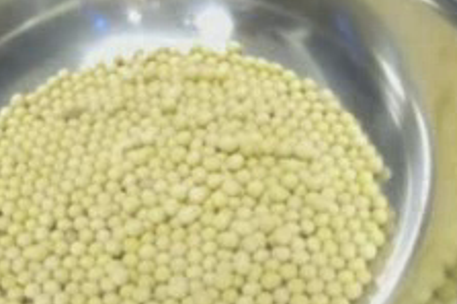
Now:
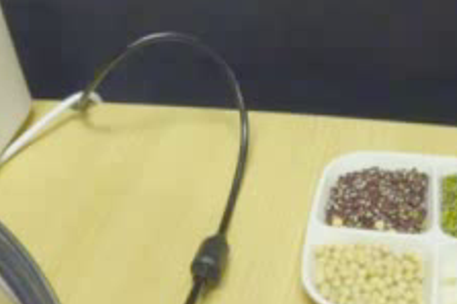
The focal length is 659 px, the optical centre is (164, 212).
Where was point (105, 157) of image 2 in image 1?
out of view
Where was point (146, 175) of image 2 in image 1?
out of view
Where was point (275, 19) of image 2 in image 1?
out of view
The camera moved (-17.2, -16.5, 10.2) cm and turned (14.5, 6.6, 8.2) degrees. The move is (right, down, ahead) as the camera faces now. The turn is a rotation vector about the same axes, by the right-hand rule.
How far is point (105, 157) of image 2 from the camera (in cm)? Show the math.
In image 1: out of view, so can't triangulate
Estimated depth ≈ 52.7 cm
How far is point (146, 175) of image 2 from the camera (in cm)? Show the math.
In image 1: out of view, so can't triangulate
Estimated depth ≈ 49.9 cm
